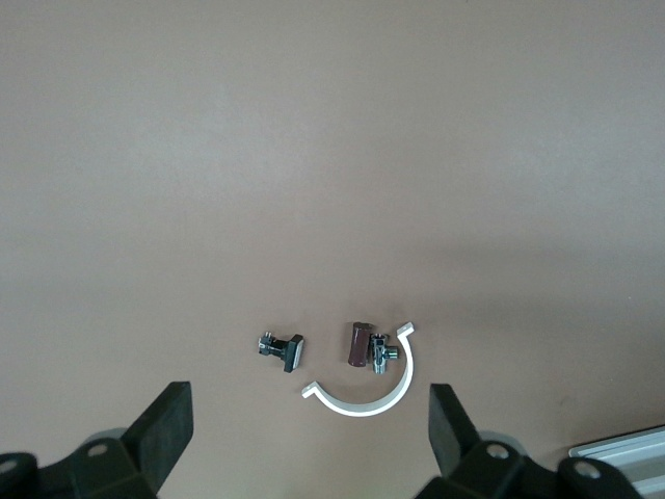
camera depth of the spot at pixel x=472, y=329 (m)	0.610
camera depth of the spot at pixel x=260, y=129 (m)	0.576
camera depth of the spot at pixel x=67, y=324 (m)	0.633
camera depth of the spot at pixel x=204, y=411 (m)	0.647
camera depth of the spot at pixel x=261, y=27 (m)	0.555
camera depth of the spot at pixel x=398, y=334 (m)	0.597
